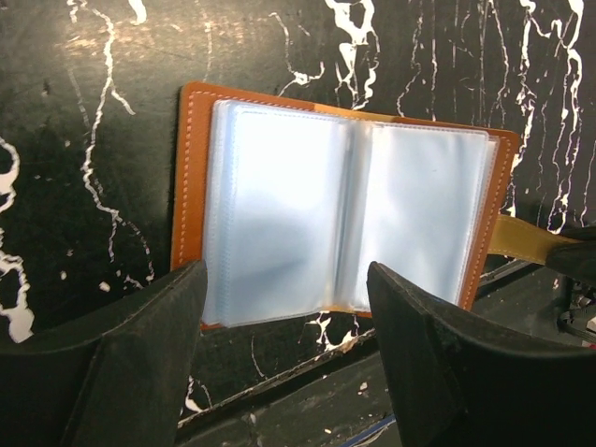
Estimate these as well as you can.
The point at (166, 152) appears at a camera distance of 14.3 centimeters.
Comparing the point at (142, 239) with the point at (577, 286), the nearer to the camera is the point at (142, 239).
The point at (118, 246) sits 14.4 centimeters from the camera.
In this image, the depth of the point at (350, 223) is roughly 17.8 centimeters.
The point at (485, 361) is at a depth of 6.1 centimeters.
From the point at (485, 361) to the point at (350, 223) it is 11.9 centimeters.
